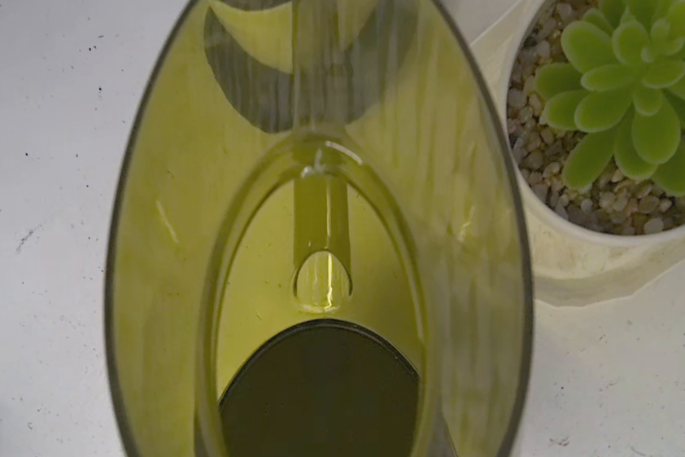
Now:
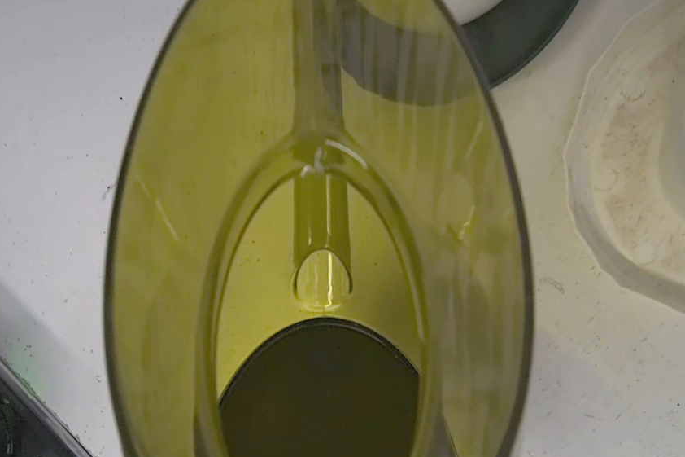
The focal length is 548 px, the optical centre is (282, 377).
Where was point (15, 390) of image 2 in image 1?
out of view
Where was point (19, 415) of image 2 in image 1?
out of view
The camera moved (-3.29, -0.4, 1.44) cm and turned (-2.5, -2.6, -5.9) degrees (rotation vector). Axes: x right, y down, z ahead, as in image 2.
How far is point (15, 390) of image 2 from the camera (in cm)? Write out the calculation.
Match in image 1: out of view, so can't triangulate
Estimated depth ~ 39.4 cm
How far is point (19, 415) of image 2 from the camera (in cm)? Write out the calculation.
Match in image 1: out of view, so can't triangulate
Estimated depth ~ 38.3 cm
